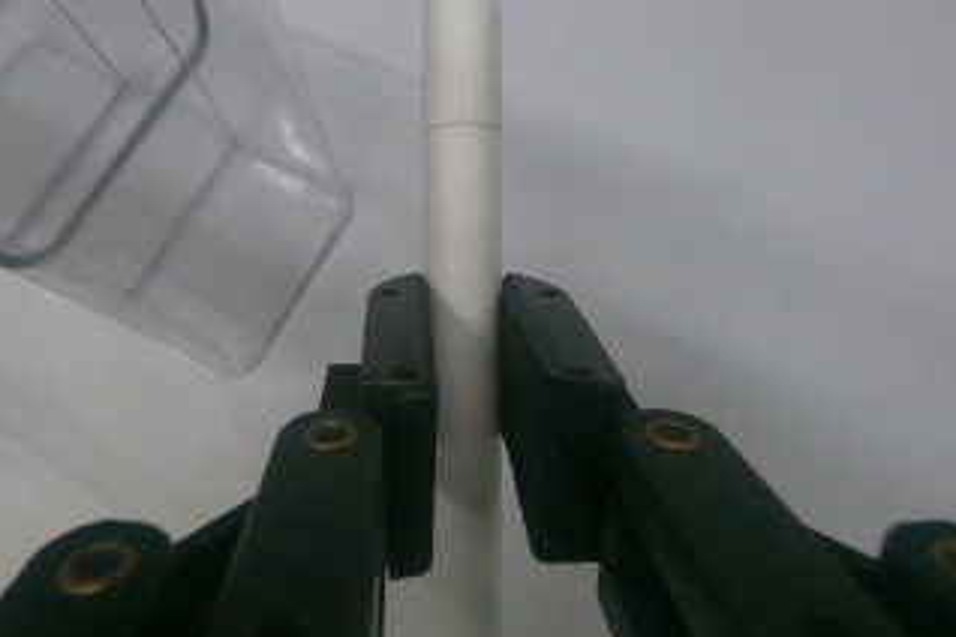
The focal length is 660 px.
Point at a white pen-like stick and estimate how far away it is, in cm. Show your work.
Position in the image: (467, 356)
Edges: (434, 300), (497, 300)
Span in the image = 497 − 434 = 63 px
Actual span ≈ 1.0 cm
Depth = focal length × actual span ÷ span in the image = 660 × 1.0 ÷ 63 = 10.5 cm
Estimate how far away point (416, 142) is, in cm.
18.9
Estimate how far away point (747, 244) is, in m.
0.169
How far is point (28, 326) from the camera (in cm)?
18.3
